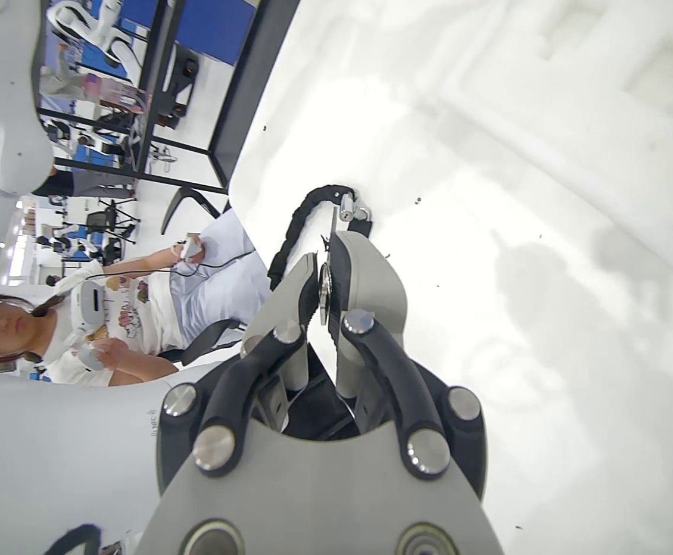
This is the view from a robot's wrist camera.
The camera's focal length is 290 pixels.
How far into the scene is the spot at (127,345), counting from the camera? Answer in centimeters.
~79.2 centimeters
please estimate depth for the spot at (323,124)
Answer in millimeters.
~457 millimeters
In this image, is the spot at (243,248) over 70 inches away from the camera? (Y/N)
N
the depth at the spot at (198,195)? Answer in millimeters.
~968 millimeters
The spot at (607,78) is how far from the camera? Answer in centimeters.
~18.9 centimeters
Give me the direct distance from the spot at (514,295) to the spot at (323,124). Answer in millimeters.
~383 millimeters
